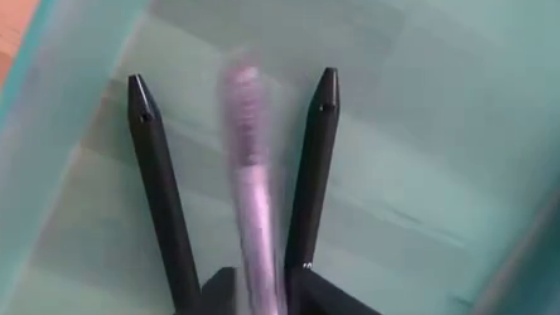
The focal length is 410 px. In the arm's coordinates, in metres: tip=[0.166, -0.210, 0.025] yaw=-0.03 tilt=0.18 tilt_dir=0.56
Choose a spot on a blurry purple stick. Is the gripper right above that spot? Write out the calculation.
Blurry purple stick: at (253, 200)
Going straight down, the gripper lands at: (245, 243)
Error right in the picture ≈ 0.003 m
Error up in the picture ≈ 0.014 m
Picture right, in the arm's axes = (cos(yaw), sin(yaw)) = (cos(-0.03), sin(-0.03)) = (1.000, -0.030)
Picture up, in the arm's axes = (-sin(yaw), cos(yaw)) = (0.030, 1.000)
Move = error right × picture right + error up × picture up = 0.003 × (1.000, -0.030) + 0.014 × (0.030, 1.000) = (0.003, 0.014) m
Target = tip + move = (0.166, -0.210) + (0.003, 0.014) = (0.169, -0.196) m
Distance to move = √(0.003² + 0.014²) = 0.014 m
Lined up (within 0.02 m)? 0.014 < 0.02, so yes
